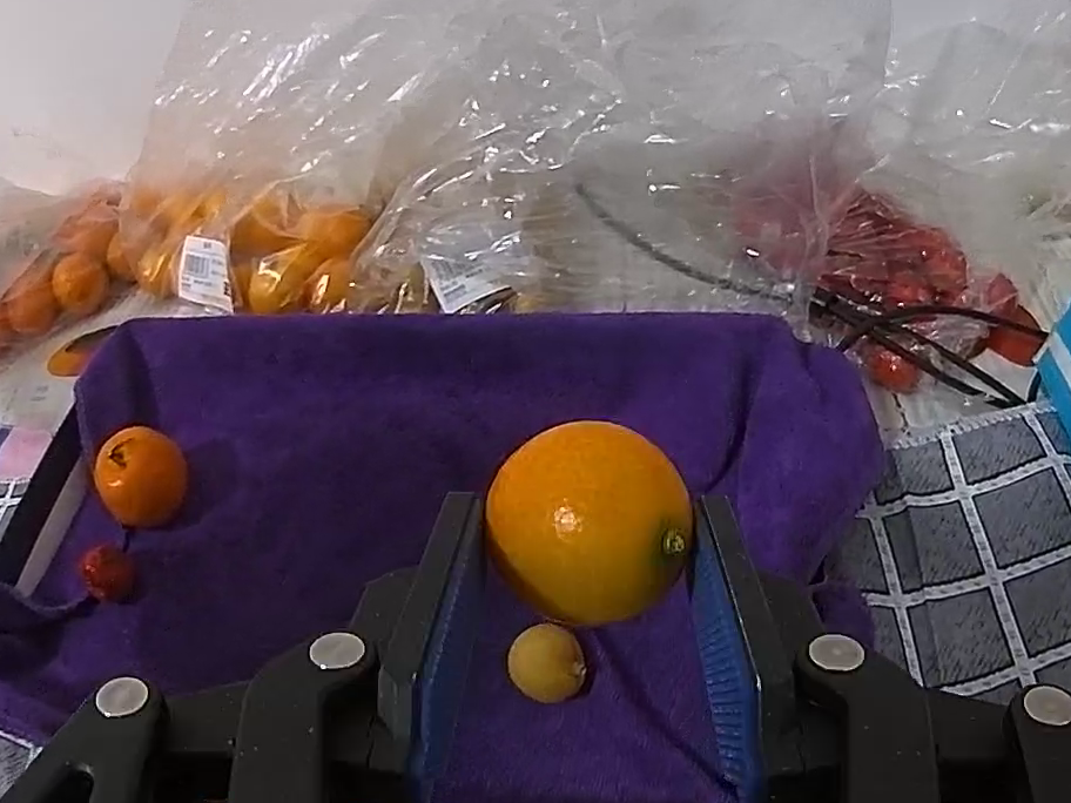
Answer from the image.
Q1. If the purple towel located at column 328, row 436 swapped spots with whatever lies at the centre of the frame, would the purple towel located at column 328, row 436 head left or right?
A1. Right

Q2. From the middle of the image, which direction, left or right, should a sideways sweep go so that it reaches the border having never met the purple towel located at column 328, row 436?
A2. Right

